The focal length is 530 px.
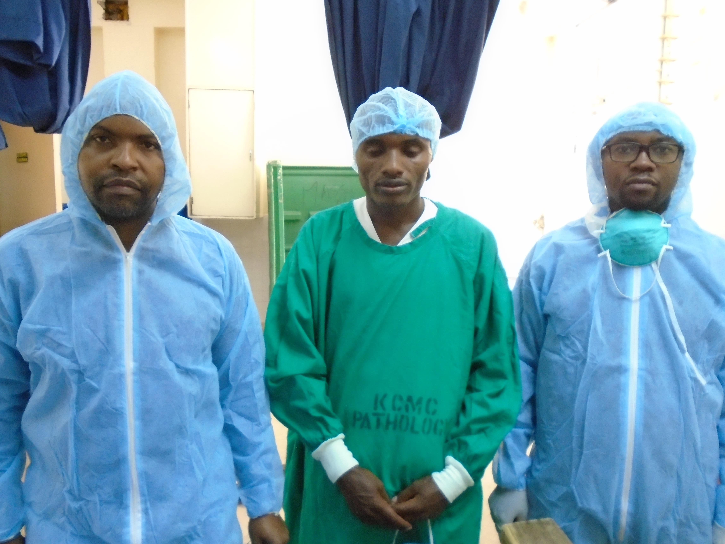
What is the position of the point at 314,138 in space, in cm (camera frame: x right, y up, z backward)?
(-32, 88, -350)

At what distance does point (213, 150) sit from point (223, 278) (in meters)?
2.58

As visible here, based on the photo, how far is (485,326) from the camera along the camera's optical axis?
3.86 feet

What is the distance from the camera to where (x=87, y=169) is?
95 centimetres

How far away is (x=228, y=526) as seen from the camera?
1.01 meters

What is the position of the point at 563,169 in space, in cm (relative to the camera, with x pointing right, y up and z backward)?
(136, 69, -362)

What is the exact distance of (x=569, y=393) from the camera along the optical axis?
4.09 feet

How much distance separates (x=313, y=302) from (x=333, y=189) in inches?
89.3

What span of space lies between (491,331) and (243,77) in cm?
280

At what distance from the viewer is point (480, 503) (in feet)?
3.91

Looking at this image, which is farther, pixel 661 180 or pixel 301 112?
pixel 301 112

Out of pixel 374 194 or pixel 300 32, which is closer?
pixel 374 194

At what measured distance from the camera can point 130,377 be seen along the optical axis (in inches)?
36.6

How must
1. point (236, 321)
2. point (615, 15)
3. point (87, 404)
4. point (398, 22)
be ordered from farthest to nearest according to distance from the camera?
point (615, 15) > point (398, 22) > point (236, 321) > point (87, 404)

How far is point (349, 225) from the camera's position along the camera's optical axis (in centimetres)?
121

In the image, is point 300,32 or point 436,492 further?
point 300,32

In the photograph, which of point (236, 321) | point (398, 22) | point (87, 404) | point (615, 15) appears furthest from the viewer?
point (615, 15)

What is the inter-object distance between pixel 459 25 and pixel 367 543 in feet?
7.24

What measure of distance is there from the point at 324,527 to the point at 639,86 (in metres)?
2.97

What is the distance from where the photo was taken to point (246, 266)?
3689mm

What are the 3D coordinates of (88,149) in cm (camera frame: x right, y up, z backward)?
(-50, 23, -96)

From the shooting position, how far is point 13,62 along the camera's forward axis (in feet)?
7.62

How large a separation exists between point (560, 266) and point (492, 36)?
2636mm
